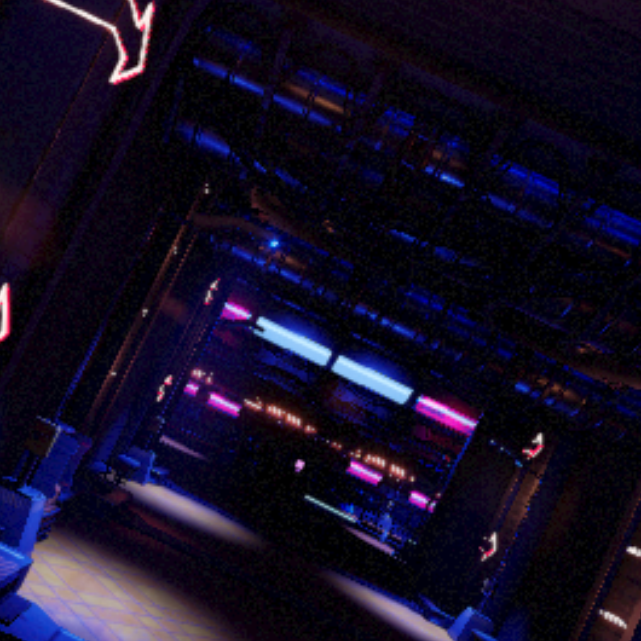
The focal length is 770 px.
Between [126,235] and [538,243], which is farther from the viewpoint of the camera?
[126,235]

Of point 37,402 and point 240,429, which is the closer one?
point 37,402

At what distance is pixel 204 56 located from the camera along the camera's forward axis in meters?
12.5

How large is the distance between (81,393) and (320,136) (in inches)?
304

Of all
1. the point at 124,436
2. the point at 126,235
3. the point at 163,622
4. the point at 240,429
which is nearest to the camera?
the point at 163,622

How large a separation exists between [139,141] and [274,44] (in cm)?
275

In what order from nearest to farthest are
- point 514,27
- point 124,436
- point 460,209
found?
point 514,27 < point 460,209 < point 124,436

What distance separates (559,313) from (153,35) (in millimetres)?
8148

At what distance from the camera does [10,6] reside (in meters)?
8.53

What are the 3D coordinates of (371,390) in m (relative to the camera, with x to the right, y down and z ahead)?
(2.66, 4.10, 44.62)

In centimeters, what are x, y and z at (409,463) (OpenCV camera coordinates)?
(635, 1075, 5822)

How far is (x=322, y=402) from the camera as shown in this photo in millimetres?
44534

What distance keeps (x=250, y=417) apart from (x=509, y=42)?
4946 cm

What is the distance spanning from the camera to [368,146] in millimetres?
12725

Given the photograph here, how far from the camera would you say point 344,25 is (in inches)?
455

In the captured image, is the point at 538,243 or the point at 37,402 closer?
the point at 538,243

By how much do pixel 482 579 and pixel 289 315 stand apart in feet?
67.1

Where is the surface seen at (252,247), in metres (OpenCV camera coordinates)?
(-2.03, -2.02, 21.97)

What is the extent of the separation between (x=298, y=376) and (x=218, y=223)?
33790mm

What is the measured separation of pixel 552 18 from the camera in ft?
31.5

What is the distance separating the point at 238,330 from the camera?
44.5 m

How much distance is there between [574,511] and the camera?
24.4 meters

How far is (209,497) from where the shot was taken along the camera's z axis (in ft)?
93.5
